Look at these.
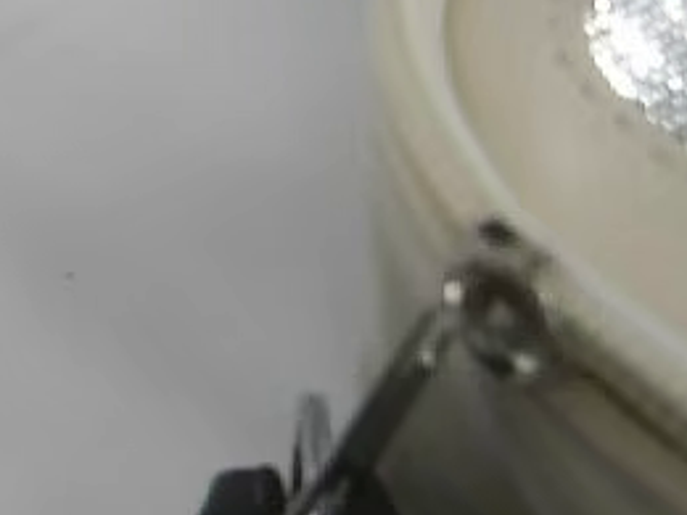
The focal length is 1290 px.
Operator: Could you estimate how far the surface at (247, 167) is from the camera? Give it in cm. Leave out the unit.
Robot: 26.1
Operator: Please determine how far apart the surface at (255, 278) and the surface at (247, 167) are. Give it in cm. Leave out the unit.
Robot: 2.6
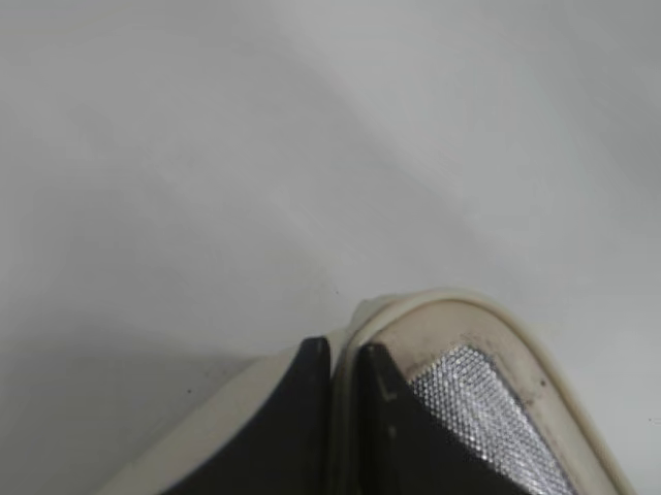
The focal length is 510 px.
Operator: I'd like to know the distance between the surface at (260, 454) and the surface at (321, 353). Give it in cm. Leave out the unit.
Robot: 3.5
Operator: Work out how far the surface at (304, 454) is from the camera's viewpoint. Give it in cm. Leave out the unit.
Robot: 7.1
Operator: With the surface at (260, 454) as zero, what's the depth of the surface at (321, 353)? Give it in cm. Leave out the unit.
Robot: 3.4
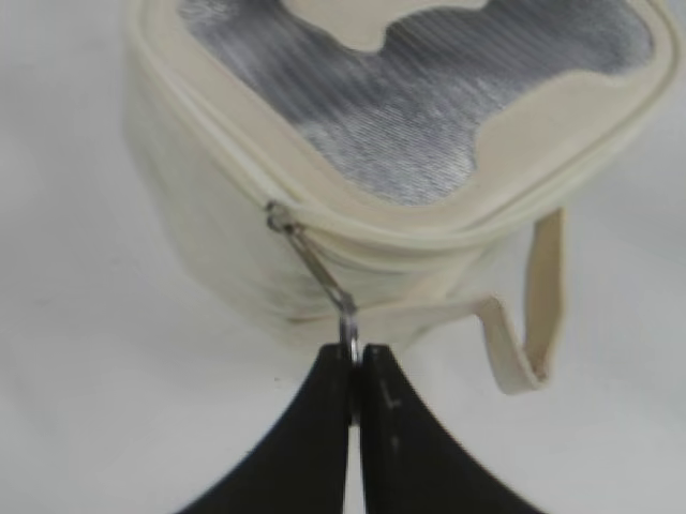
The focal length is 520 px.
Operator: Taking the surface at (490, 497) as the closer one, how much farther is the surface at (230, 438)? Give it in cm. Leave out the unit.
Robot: 14.2
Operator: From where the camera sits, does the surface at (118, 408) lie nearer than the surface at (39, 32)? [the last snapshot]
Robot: Yes.
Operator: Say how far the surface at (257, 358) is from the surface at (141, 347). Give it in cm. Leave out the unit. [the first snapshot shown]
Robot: 2.2
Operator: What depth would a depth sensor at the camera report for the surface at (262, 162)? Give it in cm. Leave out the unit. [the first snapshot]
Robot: 26.1
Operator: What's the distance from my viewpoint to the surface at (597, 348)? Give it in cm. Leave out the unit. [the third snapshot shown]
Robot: 24.4
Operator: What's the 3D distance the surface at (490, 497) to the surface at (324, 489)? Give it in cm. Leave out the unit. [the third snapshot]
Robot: 2.1
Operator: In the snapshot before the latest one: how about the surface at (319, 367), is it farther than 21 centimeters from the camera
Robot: No.
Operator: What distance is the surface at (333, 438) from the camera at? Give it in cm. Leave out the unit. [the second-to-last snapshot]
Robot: 10.1
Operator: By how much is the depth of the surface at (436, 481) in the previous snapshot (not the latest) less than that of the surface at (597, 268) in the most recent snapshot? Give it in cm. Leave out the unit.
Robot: 20.1
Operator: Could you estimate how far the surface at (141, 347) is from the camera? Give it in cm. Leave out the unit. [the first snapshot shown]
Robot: 24.2
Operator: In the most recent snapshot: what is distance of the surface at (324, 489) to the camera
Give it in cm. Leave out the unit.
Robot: 6.7
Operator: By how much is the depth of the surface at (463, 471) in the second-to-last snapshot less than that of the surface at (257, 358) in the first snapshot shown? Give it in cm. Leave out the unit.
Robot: 17.3
